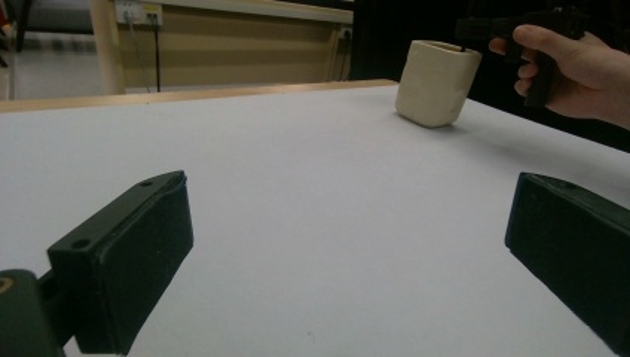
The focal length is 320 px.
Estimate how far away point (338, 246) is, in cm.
22.8
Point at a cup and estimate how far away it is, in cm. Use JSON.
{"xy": [440, 67], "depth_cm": 43.0}
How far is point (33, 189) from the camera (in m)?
0.23
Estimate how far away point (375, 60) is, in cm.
141.4
